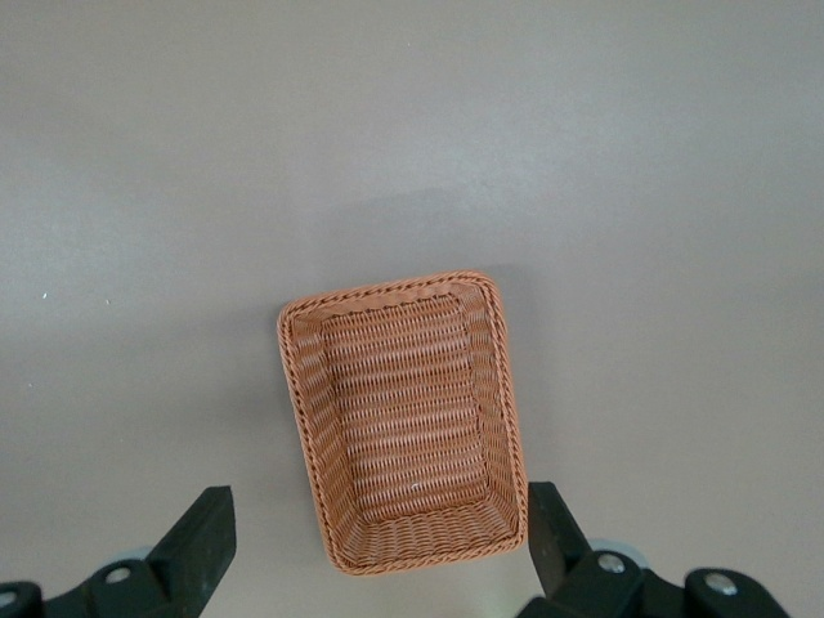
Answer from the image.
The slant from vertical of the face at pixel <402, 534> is 29°.
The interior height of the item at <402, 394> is 0.054m.
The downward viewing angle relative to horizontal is 81°.
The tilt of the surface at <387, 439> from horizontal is 1°.
